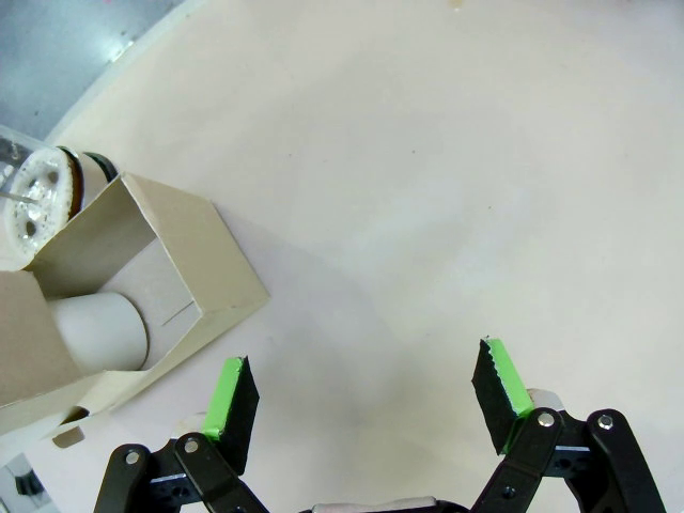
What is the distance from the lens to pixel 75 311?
0.663 ft

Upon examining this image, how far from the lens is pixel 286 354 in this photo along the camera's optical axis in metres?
0.24

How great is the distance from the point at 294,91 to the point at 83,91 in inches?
66.96

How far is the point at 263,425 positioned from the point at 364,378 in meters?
0.08

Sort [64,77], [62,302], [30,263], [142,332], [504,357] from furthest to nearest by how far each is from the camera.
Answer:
[64,77] > [142,332] > [62,302] > [30,263] > [504,357]

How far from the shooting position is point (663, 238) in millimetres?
208

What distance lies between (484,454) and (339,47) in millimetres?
297

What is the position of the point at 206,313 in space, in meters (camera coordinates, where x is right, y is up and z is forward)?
(-0.059, -0.023, 0.162)

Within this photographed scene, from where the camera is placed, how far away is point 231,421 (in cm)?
10.8

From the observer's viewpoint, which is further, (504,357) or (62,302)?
(62,302)

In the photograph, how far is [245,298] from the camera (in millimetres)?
210

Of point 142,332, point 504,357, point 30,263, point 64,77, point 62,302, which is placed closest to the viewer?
point 504,357

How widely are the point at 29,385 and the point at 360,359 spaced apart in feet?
0.61

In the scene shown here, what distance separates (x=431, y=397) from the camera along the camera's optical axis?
0.746 ft

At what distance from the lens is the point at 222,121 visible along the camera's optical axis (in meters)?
0.26

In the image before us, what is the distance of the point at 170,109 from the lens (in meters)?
0.27

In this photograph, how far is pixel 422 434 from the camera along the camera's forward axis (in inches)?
8.91

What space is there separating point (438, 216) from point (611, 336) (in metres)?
0.14

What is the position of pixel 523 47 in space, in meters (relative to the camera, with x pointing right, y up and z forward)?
(0.132, 0.156, 0.230)

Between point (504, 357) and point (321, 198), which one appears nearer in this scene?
point (504, 357)

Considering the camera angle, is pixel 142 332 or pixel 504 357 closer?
pixel 504 357

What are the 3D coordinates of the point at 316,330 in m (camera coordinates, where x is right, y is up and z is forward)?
(-0.016, -0.043, 0.240)

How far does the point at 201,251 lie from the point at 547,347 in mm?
213
